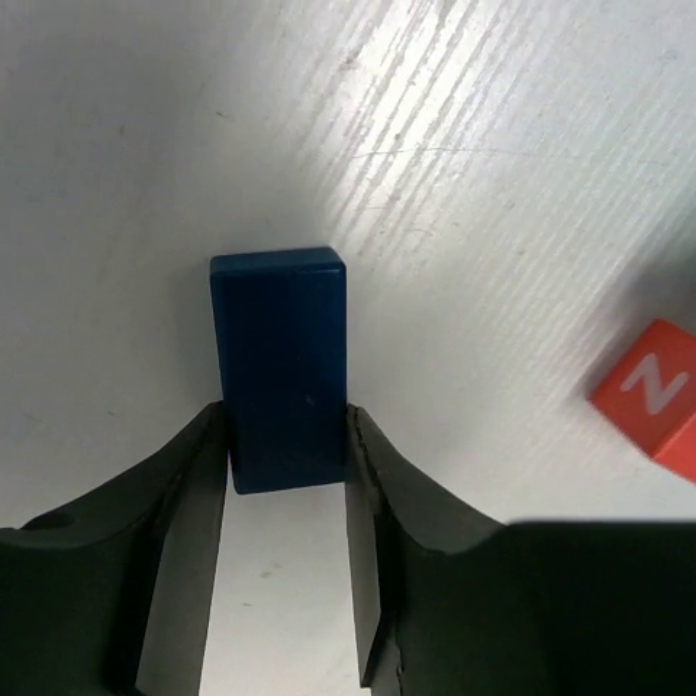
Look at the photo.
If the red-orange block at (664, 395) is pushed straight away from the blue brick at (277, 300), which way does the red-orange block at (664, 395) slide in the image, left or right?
Right
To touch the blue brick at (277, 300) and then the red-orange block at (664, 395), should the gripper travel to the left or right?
Right
